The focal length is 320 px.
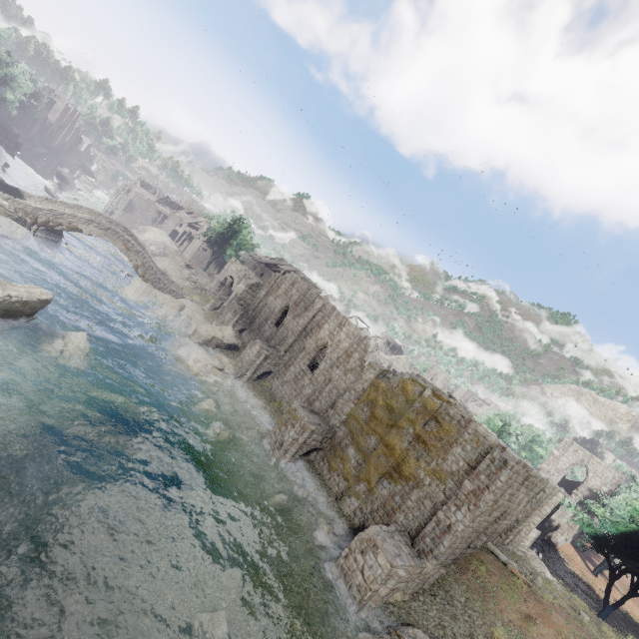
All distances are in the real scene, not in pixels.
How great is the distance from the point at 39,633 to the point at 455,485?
17067mm

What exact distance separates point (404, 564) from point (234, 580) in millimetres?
7541

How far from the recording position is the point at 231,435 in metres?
21.5

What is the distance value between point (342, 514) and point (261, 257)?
4574 centimetres

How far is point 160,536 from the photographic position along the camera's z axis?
12.9m

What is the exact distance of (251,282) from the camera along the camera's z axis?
41562mm

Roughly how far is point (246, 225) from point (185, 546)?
2203 inches

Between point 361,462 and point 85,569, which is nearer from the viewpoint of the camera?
point 85,569

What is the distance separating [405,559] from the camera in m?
14.8

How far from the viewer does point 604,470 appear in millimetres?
35438

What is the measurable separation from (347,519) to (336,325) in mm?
14623

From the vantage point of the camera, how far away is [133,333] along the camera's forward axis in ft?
87.6

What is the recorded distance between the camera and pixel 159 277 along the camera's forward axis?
36594 millimetres

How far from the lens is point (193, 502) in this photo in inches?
607

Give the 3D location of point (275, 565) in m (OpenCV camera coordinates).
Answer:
(-2.03, 11.27, 14.62)

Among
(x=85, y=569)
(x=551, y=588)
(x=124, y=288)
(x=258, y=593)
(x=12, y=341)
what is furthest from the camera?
(x=124, y=288)

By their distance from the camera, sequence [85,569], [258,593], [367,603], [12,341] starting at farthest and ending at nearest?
[12,341] > [367,603] > [258,593] > [85,569]

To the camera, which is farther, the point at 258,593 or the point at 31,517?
the point at 258,593

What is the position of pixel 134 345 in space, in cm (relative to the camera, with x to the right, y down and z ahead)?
(-1457, 208, 2514)

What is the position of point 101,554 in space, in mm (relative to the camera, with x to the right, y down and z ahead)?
(-7564, 8153, 11078)

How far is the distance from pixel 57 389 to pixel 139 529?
8755 millimetres

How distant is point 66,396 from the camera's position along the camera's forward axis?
53.8ft

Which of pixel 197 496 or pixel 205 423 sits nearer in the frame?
pixel 197 496
